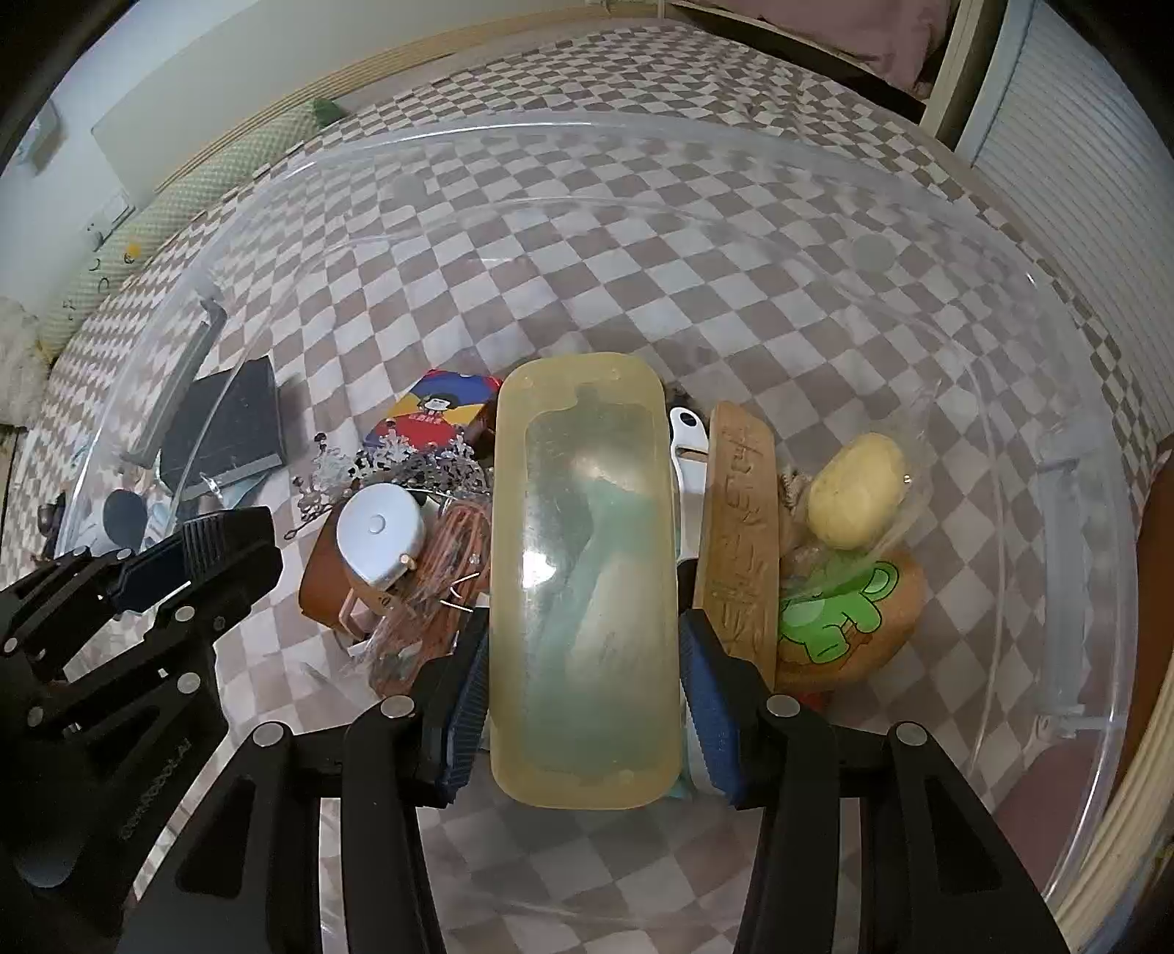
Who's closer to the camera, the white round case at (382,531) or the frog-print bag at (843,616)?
the frog-print bag
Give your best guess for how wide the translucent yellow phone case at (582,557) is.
approximately 4.4 cm
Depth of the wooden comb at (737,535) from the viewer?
approximately 20.6 cm
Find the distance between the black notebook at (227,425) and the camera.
approximately 29.1 cm
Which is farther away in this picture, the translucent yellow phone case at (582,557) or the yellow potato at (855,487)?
the yellow potato
